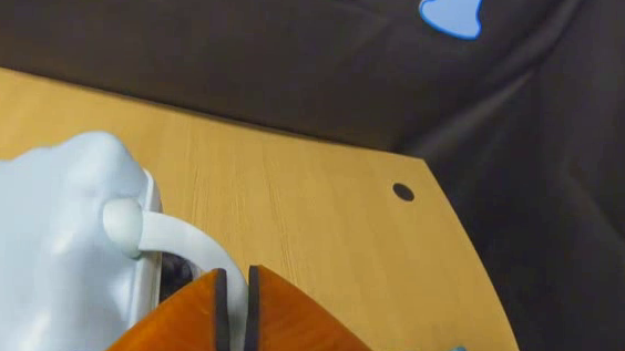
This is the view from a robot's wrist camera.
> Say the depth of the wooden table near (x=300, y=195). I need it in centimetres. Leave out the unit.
59.8
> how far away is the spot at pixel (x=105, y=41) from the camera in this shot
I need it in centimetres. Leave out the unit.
46.9
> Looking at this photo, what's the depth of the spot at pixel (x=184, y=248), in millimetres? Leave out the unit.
142
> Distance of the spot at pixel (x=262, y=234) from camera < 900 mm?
Yes.
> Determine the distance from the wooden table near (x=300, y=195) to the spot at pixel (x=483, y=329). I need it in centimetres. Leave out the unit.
44.4
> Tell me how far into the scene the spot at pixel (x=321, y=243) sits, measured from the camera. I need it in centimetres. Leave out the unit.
54.0
